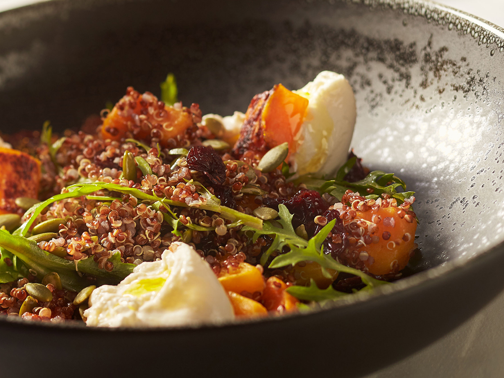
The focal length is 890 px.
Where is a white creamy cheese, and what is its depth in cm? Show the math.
Pixel: (164, 293)
Edges: (85, 313), (220, 285)
Apparent size = sqrt((220 - 85)**2 + (313 - 285)**2) = 138 px
True size ~ 3.7 cm
Depth = focal length * true size / apparent size = 890 * 3.7 / 138 = 23.9 cm
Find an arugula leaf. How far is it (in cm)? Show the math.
Pixel: (304, 248)
Edges: (246, 228), (386, 283)
Apparent size = sqrt((386 - 246)**2 + (283 - 228)**2) = 150 px
True size ~ 4.4 cm
Depth = focal length * true size / apparent size = 890 * 4.4 / 150 = 26.1 cm
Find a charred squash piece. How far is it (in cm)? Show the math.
Pixel: (144, 119)
Edges: (104, 119), (193, 120)
Apparent size = sqrt((193 - 104)**2 + (120 - 119)**2) = 89 px
True size ~ 3.2 cm
Depth = focal length * true size / apparent size = 890 * 3.2 / 89 = 32.0 cm
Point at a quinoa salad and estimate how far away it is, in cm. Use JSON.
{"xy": [161, 216], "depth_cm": 26.6}
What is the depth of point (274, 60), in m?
0.378
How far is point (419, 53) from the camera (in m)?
0.332
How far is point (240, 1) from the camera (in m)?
0.384
